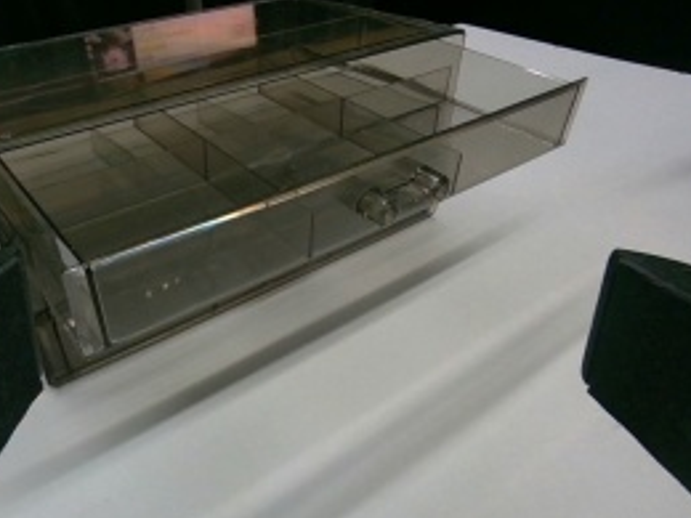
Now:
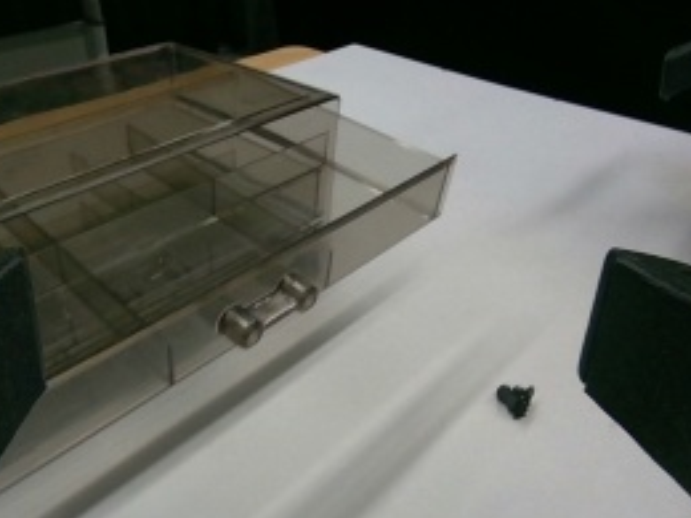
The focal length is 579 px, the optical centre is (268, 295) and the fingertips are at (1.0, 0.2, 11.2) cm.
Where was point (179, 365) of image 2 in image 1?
[319, 240]
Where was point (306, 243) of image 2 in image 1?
[440, 138]
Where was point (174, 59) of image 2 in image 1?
[296, 8]
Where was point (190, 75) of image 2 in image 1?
[311, 22]
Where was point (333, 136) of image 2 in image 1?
[456, 71]
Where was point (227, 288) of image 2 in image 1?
[366, 167]
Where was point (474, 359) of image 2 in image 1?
[591, 297]
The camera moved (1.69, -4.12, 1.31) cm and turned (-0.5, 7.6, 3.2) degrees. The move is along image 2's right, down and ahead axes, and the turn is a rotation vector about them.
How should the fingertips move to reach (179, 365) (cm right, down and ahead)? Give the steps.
Same point in image 1: (319, 240)
Lens distortion: small
Without the rotation = (319, 240) rotated by (0.5, -7.6, -3.2) degrees = (239, 234)
Shift in y = 234 - 365 = -131 px
Pixels from centre = 234 - 295 = -61 px
Depth = (focal length · move down - pixels from centre · move ahead) / shift = (579 · (-4.12) - (-61) · 1.31) / (-131) = (-2385.48 - (-79.91)) / (-131) = -2305.57 / (-131) = 17.6 cm
Right of the camera = (x - centre x) · depth / focal length = (179 - 268) · 17.6 / 579 = -2.7 cm
Down from the camera = (y - centre y) · depth / focal length = (365 - 295) · 17.6 / 579 = 2.1 cm
From the fingertips = (right, down, depth) - fingertips = (-2.7, 2.1, 17.6) - (1.0, 0.2, 11.2) = (-3.7, 1.9, 6.4) cm
Is that point where the fingertips would close? no
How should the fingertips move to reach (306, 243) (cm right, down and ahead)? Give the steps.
Same point in image 1: (440, 138)
Lens distortion: small
Without the rotation = (440, 138) rotated by (0.5, -7.6, -3.2) degrees = (351, 130)
Shift in y = 130 - 243 = -113 px
Pixels from centre = 130 - 295 = -165 px
Depth = (focal length · move down - pixels from centre · move ahead) / shift = (579 · (-4.12) - (-165) · 1.31) / (-113) = (-2385.48 - (-216.15)) / (-113) = -2169.33 / (-113) = 19.2 cm
Right of the camera = (x - centre x) · depth / focal length = (306 - 268) · 19.2 / 579 = 1.3 cm
Down from the camera = (y - centre y) · depth / focal length = (243 - 295) · 19.2 / 579 = -1.7 cm
From the fingertips = (right, down, depth) - fingertips = (1.3, -1.7, 19.2) - (1.0, 0.2, 11.2) = (0.3, -1.9, 8.0) cm
Is that point where the fingertips would close? no
